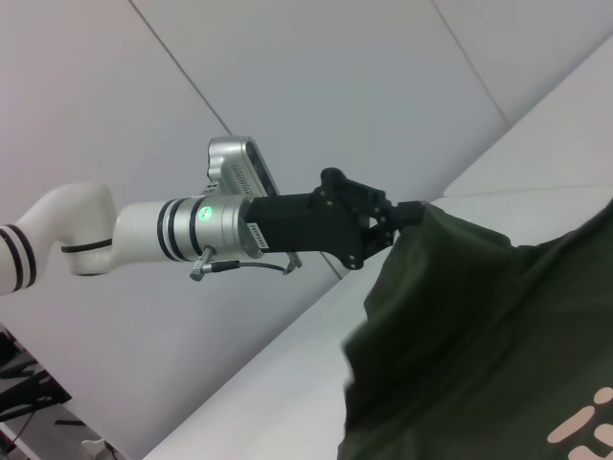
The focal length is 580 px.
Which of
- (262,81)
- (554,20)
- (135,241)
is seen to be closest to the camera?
(135,241)

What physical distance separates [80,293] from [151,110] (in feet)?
0.90

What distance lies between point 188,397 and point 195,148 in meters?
0.37

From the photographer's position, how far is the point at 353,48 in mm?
910

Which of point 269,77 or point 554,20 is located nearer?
point 269,77

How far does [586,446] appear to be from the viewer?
13.42 inches

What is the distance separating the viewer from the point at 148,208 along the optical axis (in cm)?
55.4

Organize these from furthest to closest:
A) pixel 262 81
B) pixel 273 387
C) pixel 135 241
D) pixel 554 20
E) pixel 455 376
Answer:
1. pixel 554 20
2. pixel 262 81
3. pixel 273 387
4. pixel 135 241
5. pixel 455 376

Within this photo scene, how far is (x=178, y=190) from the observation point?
2.764 ft

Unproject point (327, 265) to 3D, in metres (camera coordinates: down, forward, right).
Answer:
(0.054, 0.919, 0.024)

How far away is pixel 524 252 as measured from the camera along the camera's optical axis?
1.793 feet

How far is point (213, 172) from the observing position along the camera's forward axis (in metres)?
0.56

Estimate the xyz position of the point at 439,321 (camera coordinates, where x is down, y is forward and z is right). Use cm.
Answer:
(7.6, 49.3, 10.8)

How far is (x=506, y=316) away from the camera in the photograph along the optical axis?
0.49 m

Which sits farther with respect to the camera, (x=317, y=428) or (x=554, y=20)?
(x=554, y=20)

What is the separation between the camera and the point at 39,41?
2.526 ft

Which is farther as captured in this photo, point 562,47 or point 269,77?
point 562,47

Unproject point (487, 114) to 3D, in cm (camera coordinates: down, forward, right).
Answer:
(-19.9, 99.0, 29.7)

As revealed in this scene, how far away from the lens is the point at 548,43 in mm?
1015

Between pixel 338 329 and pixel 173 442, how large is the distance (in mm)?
279

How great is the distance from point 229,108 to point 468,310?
0.51m

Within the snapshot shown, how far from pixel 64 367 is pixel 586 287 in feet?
2.22

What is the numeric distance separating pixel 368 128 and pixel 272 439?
511 millimetres
